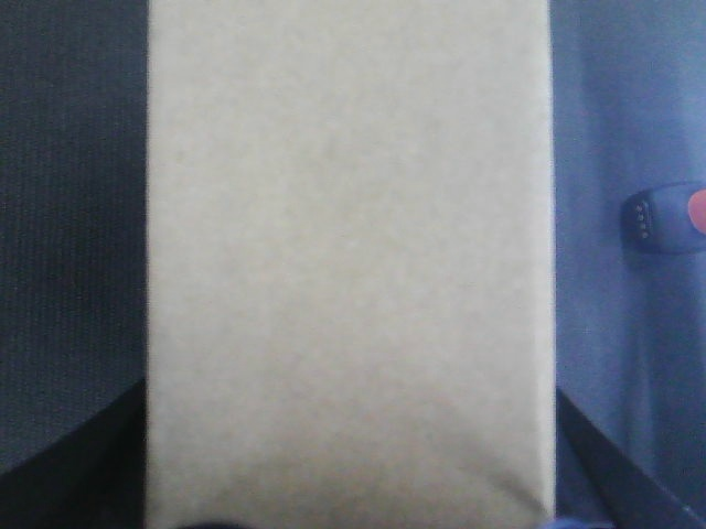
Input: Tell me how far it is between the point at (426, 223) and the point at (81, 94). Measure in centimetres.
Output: 21.5 centimeters
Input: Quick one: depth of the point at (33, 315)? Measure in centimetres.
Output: 22.3 centimeters
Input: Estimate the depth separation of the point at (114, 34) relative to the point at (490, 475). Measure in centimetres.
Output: 17.6 centimeters
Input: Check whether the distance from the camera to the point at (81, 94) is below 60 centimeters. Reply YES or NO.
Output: YES
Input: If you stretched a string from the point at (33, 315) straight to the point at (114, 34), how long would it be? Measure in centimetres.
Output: 12.8 centimeters
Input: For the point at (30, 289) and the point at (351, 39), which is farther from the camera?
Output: the point at (30, 289)
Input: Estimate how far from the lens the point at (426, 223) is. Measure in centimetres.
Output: 7.5 centimeters
